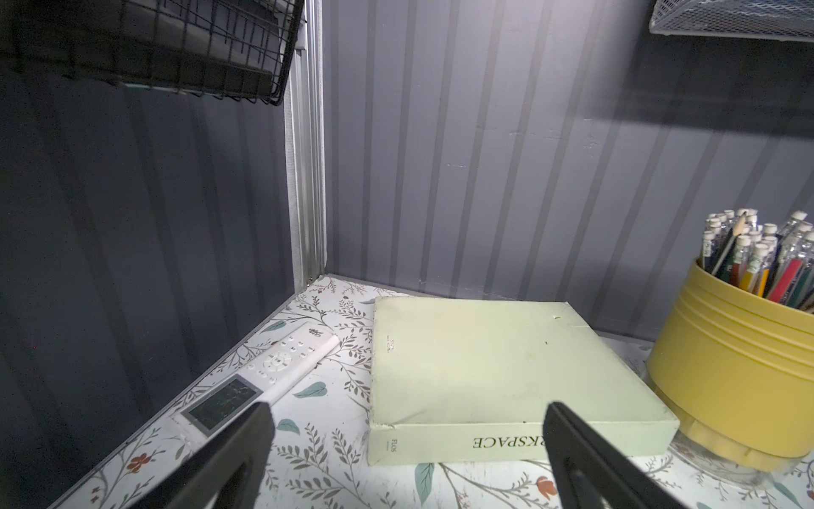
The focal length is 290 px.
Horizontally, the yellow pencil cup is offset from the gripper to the right.
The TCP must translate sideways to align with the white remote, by 136 mm to the left.
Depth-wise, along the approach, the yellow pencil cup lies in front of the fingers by 98 mm.
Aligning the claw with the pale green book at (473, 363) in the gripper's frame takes 67 mm to the right and 134 mm down.
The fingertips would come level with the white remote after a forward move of 136 mm.
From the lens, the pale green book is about 287 mm away.
